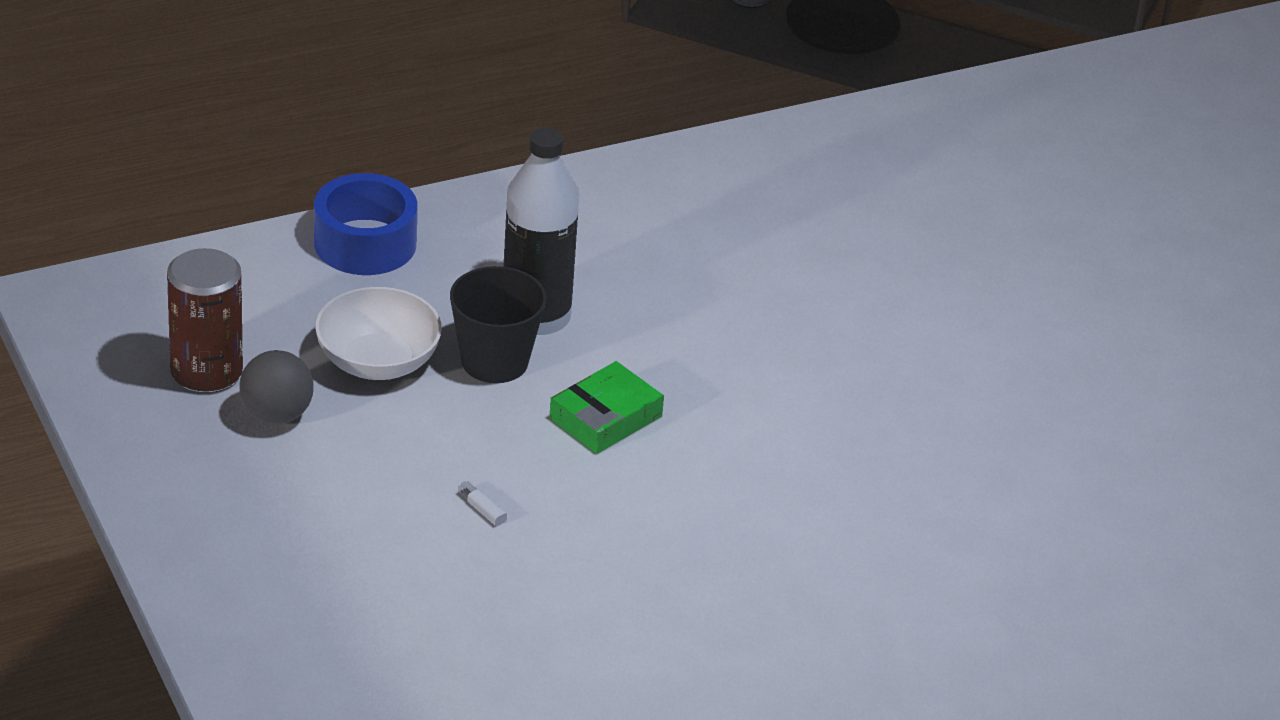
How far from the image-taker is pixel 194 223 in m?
4.367

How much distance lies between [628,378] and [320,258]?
35.2 cm

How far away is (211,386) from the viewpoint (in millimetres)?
2947

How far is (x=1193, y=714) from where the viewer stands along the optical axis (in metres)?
2.724

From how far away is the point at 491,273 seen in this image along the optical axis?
3.001m

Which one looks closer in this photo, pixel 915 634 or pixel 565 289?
pixel 915 634

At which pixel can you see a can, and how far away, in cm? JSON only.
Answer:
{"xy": [205, 320], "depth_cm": 289.7}

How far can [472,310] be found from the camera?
3.011m

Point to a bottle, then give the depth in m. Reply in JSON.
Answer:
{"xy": [544, 226], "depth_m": 2.969}

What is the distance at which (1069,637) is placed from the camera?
9.138 feet

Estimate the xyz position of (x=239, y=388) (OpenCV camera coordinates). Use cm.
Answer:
(-36.0, 2.6, 291.2)

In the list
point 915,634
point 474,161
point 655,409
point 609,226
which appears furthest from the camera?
point 474,161

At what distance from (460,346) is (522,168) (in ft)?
0.570

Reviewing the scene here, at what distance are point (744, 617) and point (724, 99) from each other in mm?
1987

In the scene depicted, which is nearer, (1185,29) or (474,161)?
(1185,29)

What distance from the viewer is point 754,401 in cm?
299.8

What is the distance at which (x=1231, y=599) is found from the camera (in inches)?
111.64

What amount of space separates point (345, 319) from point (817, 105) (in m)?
0.620

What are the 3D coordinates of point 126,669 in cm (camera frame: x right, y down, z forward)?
(-59.0, 35.6, 372.0)
